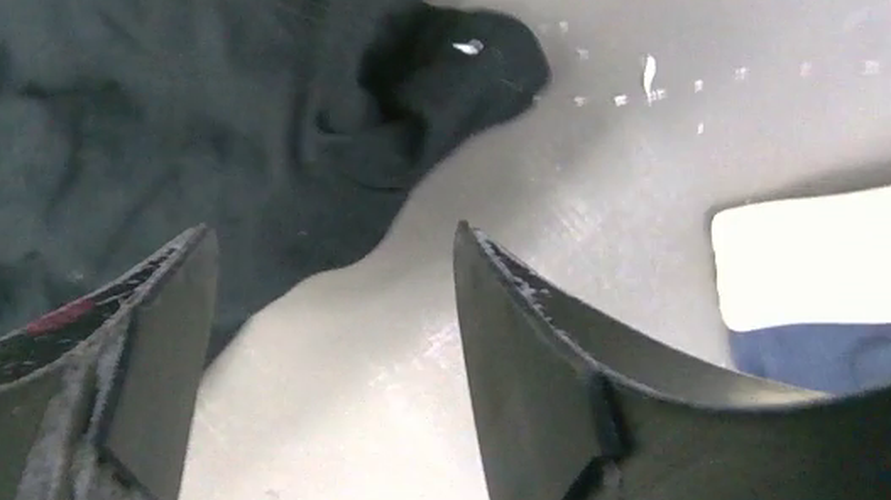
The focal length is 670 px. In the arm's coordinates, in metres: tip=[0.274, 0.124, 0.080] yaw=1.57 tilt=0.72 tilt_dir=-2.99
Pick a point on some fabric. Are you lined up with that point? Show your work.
Fabric: pixel (112, 70)
Spot straight below the gripper: (356, 201)
Offset right in the image: about -0.085 m
Offset up in the image: about 0.035 m
Image right, in the arm's axes = (cos(yaw), sin(yaw)) = (cos(1.57), sin(1.57)) = (0.001, 1.000)
Image up, in the arm's axes = (-sin(yaw), cos(yaw)) = (-1.000, 0.001)
Move = offset right * image right + offset up * image up = -0.085 * (0.001, 1.000) + 0.035 * (-1.000, 0.001) = (-0.035, -0.085) m
Target = tip + move = (0.274, 0.124) + (-0.035, -0.085) = (0.239, 0.039) m
Length of the move = sqrt((-0.035)^2 + (-0.085)^2) = 0.092 m
Lined up (within 0.02 m)? 0.092 >= 0.02, so no
